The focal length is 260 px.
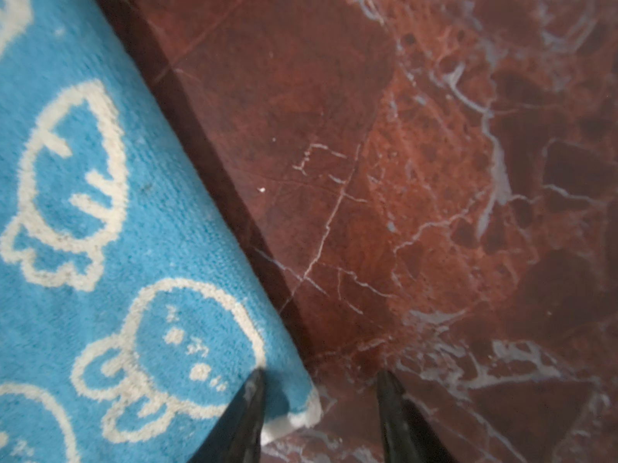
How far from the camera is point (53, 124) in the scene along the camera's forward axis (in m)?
0.077

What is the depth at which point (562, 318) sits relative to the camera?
0.092 m

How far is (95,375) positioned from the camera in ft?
0.302

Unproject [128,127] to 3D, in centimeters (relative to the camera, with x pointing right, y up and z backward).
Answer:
(-5.0, 2.7, -7.5)

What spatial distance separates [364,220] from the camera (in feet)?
0.290

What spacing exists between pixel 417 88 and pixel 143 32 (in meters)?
0.085

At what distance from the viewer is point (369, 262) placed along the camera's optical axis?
91 mm

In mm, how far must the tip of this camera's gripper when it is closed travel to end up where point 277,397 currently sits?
14

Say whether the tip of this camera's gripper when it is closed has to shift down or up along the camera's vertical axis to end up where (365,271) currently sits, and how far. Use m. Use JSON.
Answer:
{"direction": "up", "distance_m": 0.038}

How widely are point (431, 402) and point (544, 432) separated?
1.87 inches

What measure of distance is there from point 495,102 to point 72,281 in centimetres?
14.6

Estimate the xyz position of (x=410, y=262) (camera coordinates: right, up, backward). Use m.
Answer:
(0.035, -0.010, -0.090)

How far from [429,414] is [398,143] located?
0.315 ft

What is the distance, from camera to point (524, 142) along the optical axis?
83mm

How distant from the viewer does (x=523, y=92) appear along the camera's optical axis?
0.081 metres

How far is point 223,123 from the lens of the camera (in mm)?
85

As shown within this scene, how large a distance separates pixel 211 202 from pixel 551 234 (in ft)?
0.378

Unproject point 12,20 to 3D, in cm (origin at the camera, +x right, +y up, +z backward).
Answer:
(-7.6, 5.1, -7.1)

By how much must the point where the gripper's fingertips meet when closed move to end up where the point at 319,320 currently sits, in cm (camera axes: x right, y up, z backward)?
(0.2, 2.1, 0.0)

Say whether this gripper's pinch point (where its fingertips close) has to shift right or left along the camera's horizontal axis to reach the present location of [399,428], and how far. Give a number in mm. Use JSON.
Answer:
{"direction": "right", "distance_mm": 22}

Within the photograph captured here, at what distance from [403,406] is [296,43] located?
105mm

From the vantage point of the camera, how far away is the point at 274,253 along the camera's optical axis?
0.091m
